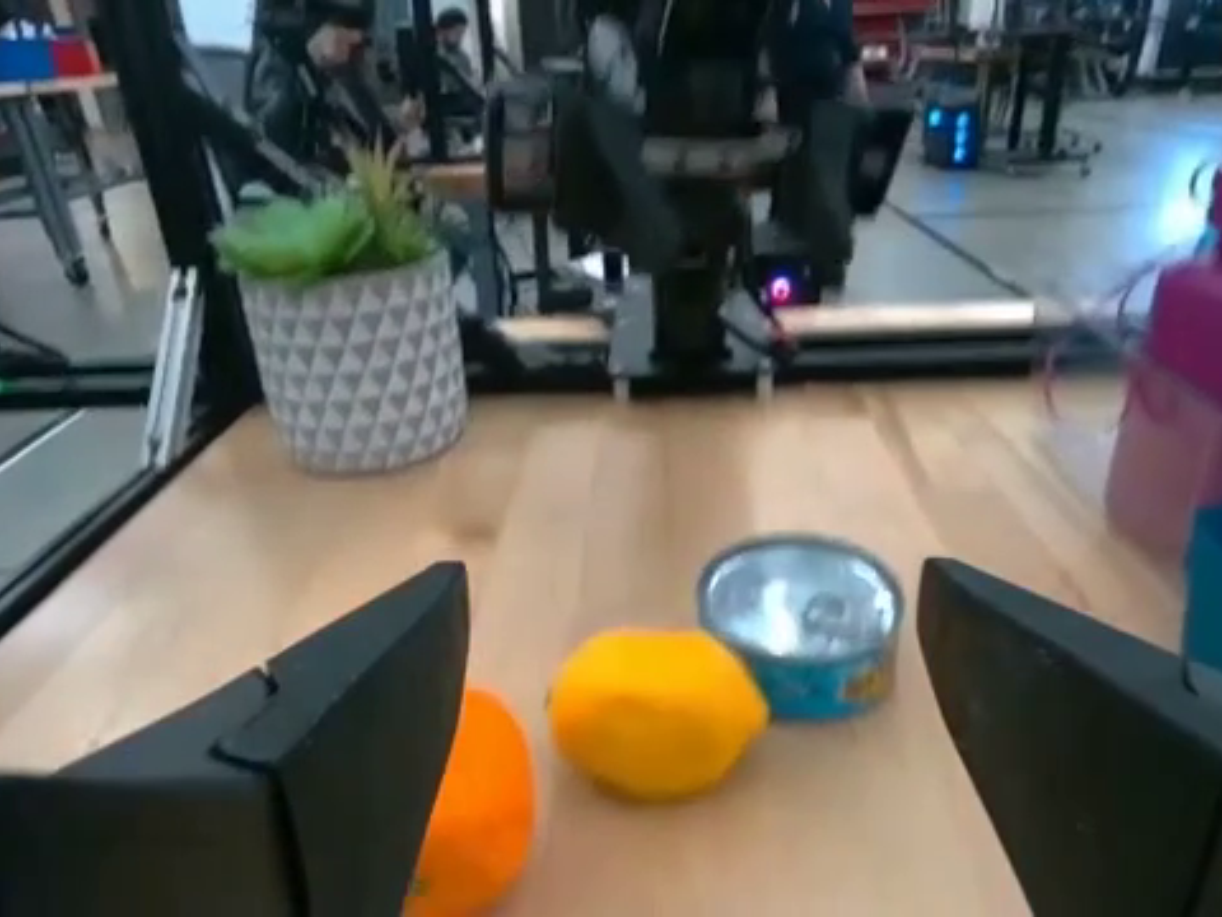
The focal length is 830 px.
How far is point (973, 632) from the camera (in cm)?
9.3
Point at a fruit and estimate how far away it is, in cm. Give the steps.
Location: (660, 714)
Edges: (577, 650), (729, 769)
Apparent span = sqrt((729 - 577)**2 + (769 - 650)**2) = 193 px
Actual span ~ 6.7 cm
Distance from the camera = focal length * actual span / apparent span = 830 * 6.7 / 193 = 28.8 cm
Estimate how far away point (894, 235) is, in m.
4.203
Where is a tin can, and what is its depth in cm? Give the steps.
Location: (800, 602)
Edges: (703, 627), (897, 627)
Apparent span = 897 - 703 = 194 px
Actual span ~ 7.6 cm
Distance from the camera = focal length * actual span / apparent span = 830 * 7.6 / 194 = 32.5 cm
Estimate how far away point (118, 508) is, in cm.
50.6
